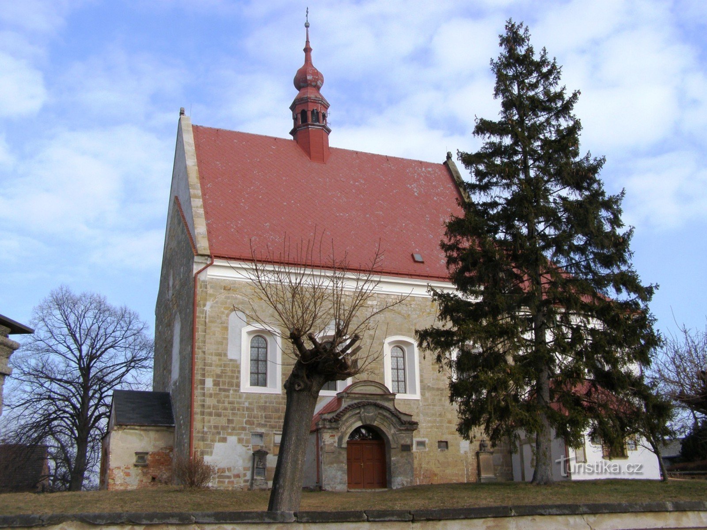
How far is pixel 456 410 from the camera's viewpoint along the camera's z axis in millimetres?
20484

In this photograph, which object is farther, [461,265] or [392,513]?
[461,265]

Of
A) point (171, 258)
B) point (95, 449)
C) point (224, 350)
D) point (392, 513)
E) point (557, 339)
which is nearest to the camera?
point (392, 513)

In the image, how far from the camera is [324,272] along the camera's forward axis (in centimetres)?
1972

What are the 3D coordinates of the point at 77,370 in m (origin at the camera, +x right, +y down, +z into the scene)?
(-11.11, 4.25, 29.58)

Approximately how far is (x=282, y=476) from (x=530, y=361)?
6.32 metres

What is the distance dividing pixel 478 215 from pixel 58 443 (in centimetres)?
2036

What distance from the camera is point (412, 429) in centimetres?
1883

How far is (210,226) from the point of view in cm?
2011

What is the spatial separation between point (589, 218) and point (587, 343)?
256 cm

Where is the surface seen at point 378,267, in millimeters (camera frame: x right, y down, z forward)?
(702, 81, 20703)

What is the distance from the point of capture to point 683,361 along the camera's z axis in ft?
53.6

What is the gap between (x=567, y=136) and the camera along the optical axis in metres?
15.9

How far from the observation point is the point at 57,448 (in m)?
28.7

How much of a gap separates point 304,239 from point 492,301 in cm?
735

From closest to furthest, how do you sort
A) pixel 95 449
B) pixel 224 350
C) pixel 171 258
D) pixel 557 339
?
pixel 557 339 < pixel 224 350 < pixel 171 258 < pixel 95 449

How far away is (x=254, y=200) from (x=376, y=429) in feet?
24.9

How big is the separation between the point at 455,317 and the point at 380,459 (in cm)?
535

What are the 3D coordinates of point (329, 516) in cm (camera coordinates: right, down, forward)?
(-23, 241, 707)

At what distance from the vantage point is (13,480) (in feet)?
111

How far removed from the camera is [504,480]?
2034 cm

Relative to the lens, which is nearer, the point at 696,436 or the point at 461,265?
the point at 461,265

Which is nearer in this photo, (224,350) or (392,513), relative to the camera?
(392,513)
